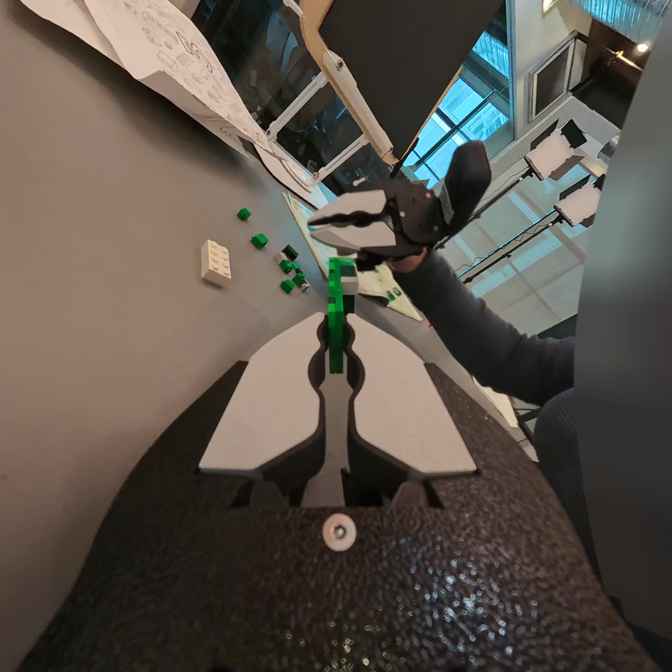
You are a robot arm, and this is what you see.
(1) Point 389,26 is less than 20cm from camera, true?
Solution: Nope.
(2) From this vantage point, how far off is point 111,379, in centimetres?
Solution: 11.5
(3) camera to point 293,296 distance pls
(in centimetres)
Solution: 27.4
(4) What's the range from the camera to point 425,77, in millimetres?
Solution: 512
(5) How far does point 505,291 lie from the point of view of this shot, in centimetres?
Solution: 415.5
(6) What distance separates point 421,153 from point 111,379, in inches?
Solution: 237.4
